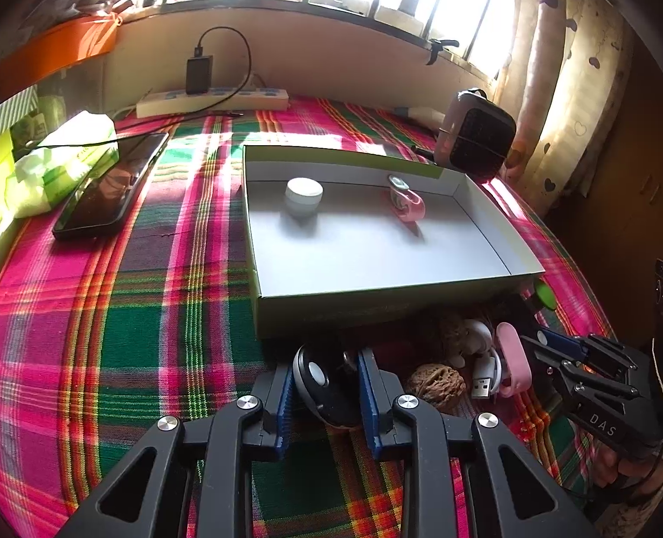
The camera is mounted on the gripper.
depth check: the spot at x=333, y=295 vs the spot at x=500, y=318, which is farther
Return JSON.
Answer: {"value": "spot at x=500, y=318"}
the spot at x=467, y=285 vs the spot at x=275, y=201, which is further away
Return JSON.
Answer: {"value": "spot at x=275, y=201"}
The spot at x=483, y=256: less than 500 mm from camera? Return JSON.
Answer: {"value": true}
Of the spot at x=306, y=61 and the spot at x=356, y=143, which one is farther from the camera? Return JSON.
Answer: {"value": "spot at x=306, y=61"}
